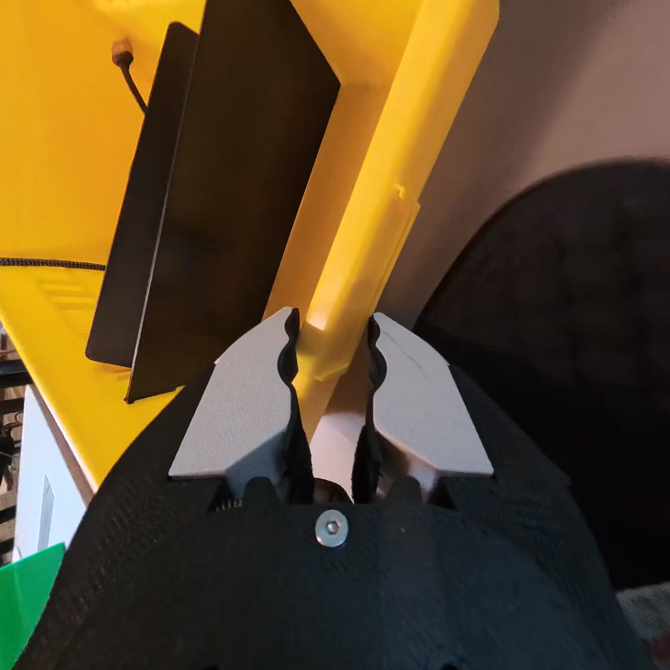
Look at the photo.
Distance from camera: which is greater, the spot at pixel (621, 75) or the spot at pixel (524, 449)?
the spot at pixel (621, 75)

Determine whether the spot at pixel (37, 668) or the spot at pixel (606, 427) is closer to the camera.
the spot at pixel (37, 668)

How far is the spot at pixel (643, 247) from where the picture was taken?
approximately 85 millimetres

how far is the spot at pixel (524, 449) from the spot at pixel (660, 283) in real life
approximately 69 millimetres

If you stretched a string from the spot at pixel (621, 75) straight to the spot at pixel (418, 53), how long would it be?
approximately 76 millimetres

